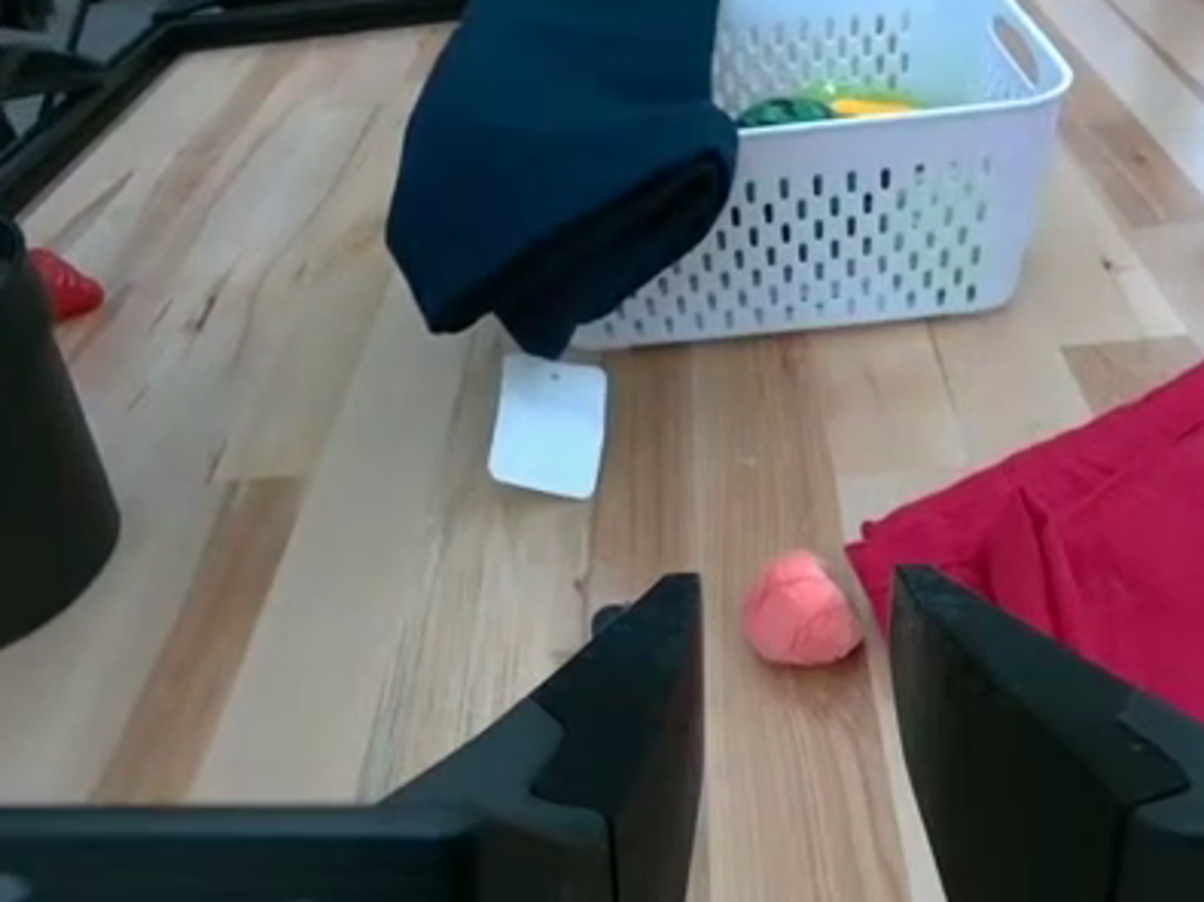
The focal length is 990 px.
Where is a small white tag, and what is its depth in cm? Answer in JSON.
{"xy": [550, 431], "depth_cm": 32.4}
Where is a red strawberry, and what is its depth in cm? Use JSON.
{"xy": [83, 297], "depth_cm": 43.5}
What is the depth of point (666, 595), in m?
0.10
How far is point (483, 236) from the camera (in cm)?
30.7
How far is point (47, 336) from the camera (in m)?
0.28
